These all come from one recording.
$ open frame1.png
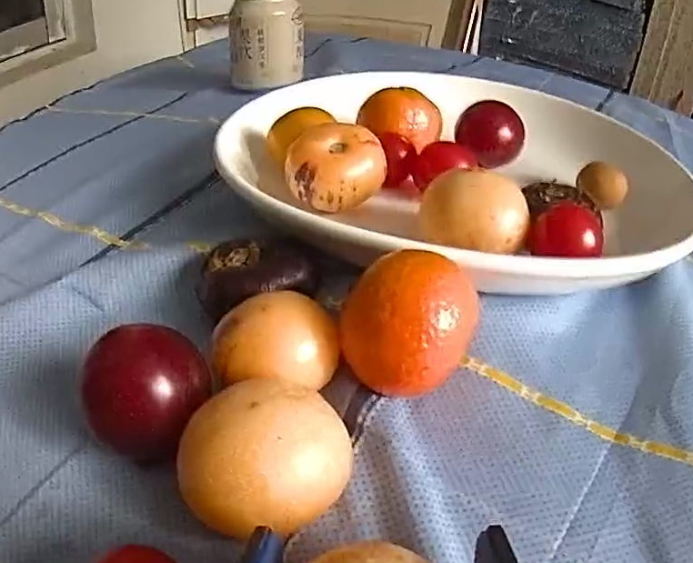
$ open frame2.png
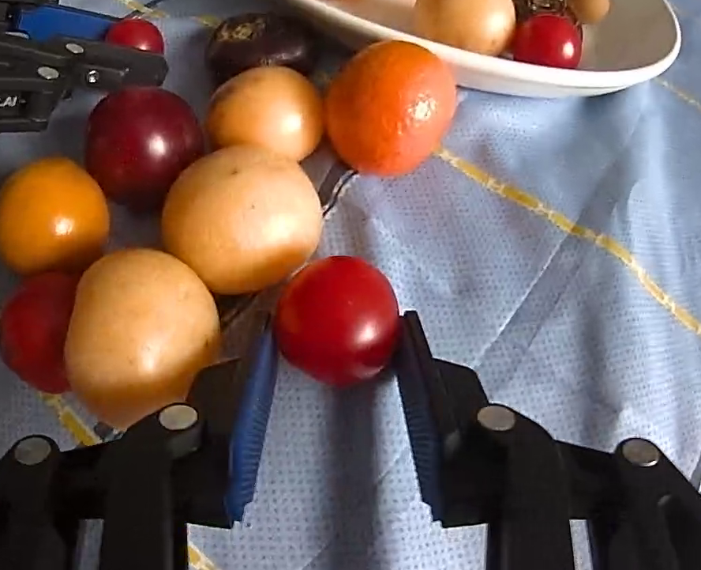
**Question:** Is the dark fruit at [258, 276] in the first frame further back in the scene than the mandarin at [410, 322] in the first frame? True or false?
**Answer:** True.

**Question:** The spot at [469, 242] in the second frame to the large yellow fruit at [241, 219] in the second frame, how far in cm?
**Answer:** 7.7

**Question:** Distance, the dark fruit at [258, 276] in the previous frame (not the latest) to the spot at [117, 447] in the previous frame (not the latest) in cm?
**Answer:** 8.2

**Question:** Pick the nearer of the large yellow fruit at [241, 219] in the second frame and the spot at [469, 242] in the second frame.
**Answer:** large yellow fruit at [241, 219] in the second frame

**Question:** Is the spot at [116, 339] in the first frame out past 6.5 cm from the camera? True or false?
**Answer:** True.

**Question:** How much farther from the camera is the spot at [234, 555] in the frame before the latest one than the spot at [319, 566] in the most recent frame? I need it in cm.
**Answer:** 2.5

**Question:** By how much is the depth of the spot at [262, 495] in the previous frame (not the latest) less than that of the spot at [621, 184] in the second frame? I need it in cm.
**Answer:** 5.0

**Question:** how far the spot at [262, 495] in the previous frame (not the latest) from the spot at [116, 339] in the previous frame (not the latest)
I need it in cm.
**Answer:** 6.5

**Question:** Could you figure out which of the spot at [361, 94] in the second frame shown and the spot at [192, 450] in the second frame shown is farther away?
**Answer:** spot at [361, 94] in the second frame shown

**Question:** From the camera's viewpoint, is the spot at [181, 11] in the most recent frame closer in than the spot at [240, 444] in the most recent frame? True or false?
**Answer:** False.

